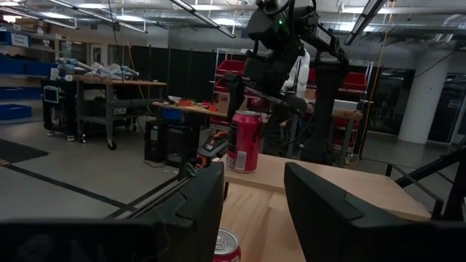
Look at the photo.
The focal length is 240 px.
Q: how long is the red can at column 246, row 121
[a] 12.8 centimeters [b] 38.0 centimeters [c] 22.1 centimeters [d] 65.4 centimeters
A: a
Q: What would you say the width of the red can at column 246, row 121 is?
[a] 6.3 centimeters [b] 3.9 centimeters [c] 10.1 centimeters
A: a
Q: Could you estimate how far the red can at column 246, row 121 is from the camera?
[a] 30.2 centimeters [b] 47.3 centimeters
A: b
